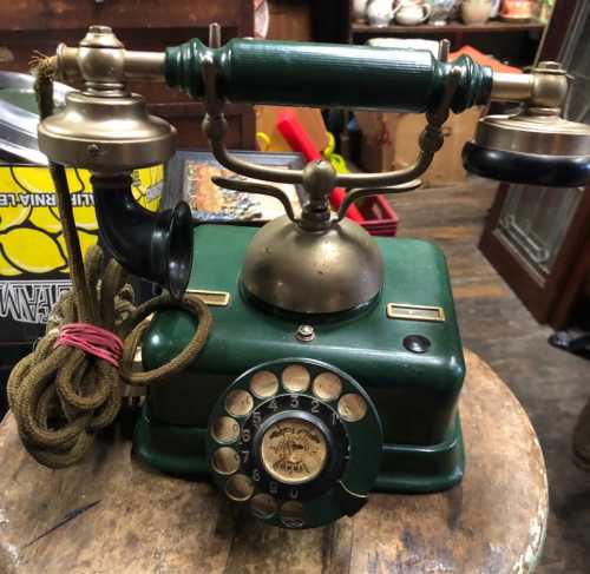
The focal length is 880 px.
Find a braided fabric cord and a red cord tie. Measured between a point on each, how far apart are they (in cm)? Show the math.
Braided fabric cord: pixel (74, 374), depth: about 42.2 cm
Red cord tie: pixel (91, 341), depth: about 42.7 cm
Offset in the image plane: about 1.7 cm
Depth offset = 42.7 - 42.2 = 0.5 cm
Distance = sqrt(offset in the image plane^2 + depth offset^2) = sqrt(1.7^2 + 0.5^2) = 1.8 cm
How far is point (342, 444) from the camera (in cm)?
40.1
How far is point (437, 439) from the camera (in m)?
0.425
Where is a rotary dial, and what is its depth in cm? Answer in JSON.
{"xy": [295, 443], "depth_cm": 40.4}
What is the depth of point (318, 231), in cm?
42.6
